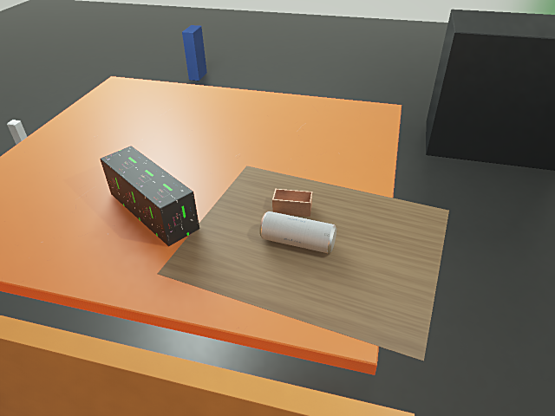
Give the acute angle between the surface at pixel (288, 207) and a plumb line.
0°

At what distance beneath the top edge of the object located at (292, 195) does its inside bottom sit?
3.3cm

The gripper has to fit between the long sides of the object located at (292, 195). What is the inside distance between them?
3.3cm

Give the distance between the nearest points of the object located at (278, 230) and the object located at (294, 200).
4.1cm

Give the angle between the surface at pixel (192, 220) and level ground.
90°

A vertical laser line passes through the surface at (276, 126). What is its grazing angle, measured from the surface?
90°

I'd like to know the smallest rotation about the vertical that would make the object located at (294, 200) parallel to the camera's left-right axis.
9°

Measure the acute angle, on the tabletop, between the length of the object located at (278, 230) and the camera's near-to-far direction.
71°

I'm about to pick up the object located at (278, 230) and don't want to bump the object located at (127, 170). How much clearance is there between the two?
12.6cm

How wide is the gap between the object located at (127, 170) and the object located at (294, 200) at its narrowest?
14.9cm

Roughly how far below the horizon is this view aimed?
39°

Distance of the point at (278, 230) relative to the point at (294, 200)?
13.4cm

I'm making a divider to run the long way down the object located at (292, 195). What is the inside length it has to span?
7.2cm

